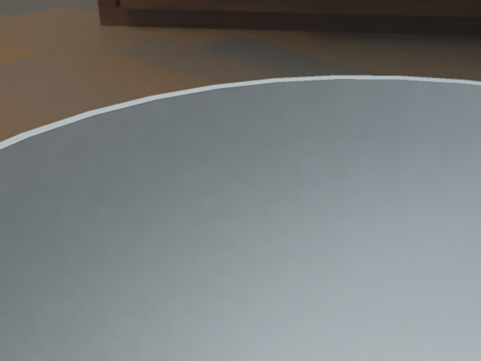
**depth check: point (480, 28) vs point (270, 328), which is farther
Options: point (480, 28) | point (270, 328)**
point (480, 28)

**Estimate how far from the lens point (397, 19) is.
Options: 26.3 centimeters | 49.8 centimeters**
49.8 centimeters

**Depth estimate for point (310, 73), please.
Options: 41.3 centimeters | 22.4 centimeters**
41.3 centimeters

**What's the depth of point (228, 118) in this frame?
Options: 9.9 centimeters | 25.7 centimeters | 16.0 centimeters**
16.0 centimeters

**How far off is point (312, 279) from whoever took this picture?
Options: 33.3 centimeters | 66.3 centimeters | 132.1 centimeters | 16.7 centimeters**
16.7 centimeters

